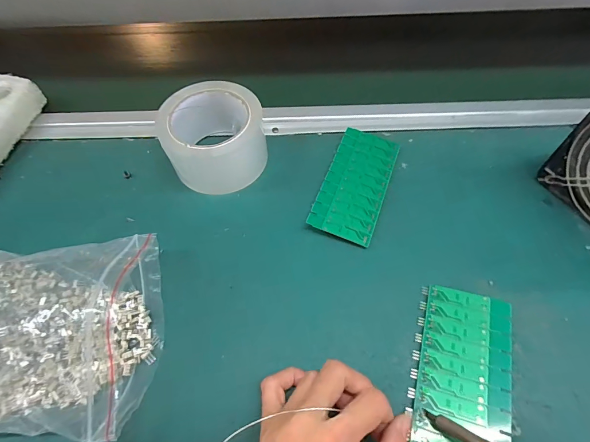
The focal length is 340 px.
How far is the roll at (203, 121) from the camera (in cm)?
35.3
